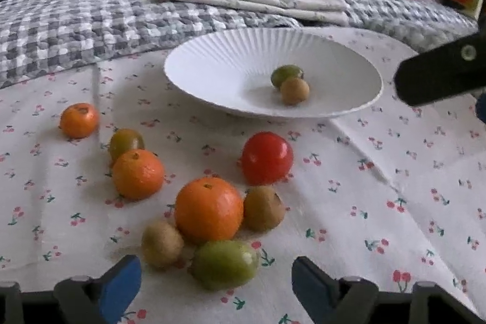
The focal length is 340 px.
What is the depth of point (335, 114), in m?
0.245
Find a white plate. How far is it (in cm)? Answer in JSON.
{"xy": [225, 69], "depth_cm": 36.5}
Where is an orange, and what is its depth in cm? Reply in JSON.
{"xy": [210, 207], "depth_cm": 19.5}
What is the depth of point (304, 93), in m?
0.314
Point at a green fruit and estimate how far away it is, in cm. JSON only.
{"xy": [222, 265], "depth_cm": 17.5}
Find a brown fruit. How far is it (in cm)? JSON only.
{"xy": [263, 205], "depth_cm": 20.9}
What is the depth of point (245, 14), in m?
0.474
